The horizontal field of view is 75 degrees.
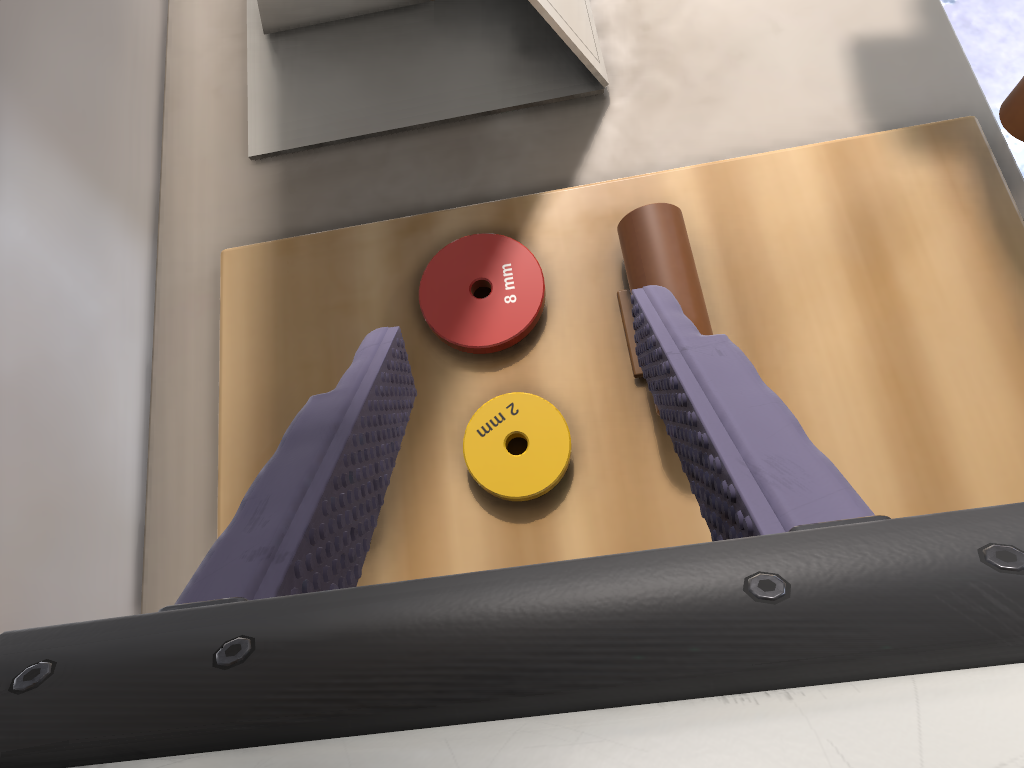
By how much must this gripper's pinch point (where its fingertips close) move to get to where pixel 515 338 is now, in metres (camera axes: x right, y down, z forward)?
(-0.001, -0.007, 0.076)

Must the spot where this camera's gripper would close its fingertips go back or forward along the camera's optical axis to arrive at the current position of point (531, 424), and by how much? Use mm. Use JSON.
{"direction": "forward", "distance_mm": 62}

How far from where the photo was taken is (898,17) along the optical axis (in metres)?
0.340

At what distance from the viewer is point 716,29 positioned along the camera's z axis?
35.0 centimetres

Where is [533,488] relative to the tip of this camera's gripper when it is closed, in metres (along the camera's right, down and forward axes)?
(0.006, 0.054, 0.053)

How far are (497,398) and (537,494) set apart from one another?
0.043 metres

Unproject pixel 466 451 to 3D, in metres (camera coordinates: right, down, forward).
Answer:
(-0.018, 0.027, 0.269)

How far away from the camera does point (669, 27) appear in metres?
0.354

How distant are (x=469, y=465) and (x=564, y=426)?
0.041m

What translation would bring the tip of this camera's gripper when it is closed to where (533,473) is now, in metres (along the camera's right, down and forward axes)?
(0.006, 0.048, 0.055)

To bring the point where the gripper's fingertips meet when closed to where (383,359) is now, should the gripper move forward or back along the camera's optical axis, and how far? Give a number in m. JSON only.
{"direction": "back", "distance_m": 0.027}

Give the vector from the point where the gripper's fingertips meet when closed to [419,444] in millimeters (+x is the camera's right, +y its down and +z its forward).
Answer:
(-42, 38, 72)

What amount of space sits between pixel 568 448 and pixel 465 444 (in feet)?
0.137

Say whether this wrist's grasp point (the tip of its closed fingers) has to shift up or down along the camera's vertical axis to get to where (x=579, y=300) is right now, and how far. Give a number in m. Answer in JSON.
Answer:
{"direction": "up", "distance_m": 0.024}

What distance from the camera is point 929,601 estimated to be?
65 mm

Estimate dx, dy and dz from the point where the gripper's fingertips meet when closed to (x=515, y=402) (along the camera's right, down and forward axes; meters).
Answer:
(-0.001, 0.020, 0.065)

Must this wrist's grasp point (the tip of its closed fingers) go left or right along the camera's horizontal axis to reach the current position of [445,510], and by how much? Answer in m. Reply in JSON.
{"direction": "left", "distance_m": 0.030}

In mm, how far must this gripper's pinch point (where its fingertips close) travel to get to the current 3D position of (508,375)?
78

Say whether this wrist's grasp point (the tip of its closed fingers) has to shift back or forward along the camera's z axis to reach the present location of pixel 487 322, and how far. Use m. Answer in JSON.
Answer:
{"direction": "forward", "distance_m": 0.078}

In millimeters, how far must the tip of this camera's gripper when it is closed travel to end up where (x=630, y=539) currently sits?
99
